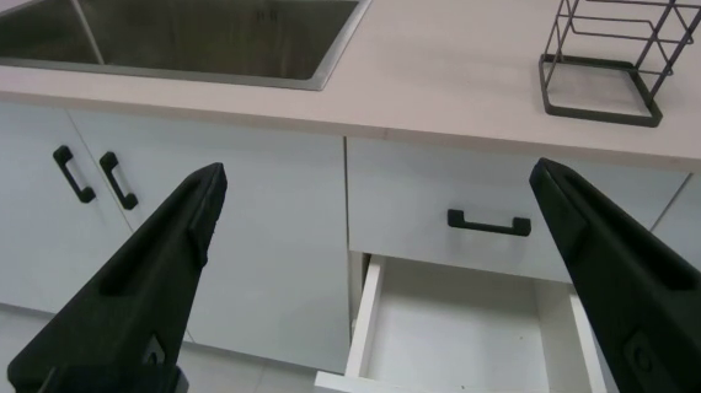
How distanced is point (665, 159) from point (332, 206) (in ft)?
1.251

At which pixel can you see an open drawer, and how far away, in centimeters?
(465, 329), 70.0 centimeters

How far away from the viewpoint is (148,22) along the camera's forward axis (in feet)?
2.934

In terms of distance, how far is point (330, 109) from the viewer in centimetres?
47.1

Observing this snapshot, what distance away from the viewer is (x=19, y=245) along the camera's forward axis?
802mm

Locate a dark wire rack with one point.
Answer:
(611,47)

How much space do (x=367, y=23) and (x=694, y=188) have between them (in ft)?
1.722

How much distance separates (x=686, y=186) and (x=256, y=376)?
0.926 meters

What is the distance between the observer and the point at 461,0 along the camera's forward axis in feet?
2.629

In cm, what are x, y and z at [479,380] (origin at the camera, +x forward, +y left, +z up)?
(64.0, -20.5, -29.5)

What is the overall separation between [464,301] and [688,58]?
0.513 meters

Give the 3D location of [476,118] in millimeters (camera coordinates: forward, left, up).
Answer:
(457, -142, 88)

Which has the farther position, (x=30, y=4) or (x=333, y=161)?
(x=30, y=4)

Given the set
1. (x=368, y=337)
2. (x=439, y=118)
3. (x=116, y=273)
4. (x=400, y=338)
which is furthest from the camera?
(x=400, y=338)

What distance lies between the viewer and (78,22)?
0.905m

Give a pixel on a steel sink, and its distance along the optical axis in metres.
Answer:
[171, 28], 0.892 metres

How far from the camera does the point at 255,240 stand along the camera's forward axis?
63.8cm

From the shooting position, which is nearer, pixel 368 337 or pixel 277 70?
pixel 368 337

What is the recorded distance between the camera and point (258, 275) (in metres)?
0.700

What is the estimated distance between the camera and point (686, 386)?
0.070 m
